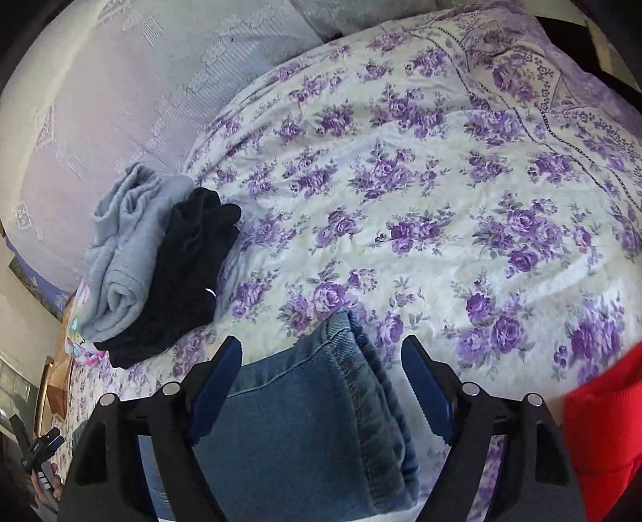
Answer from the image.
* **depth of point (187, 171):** 16.5 in.
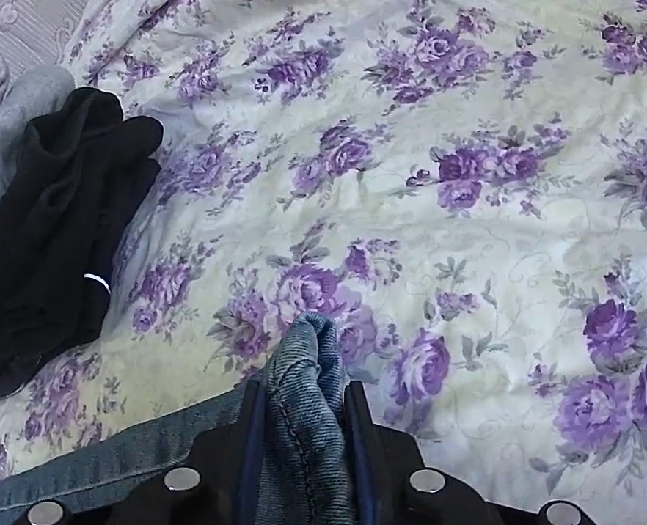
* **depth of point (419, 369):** 5.1 in.
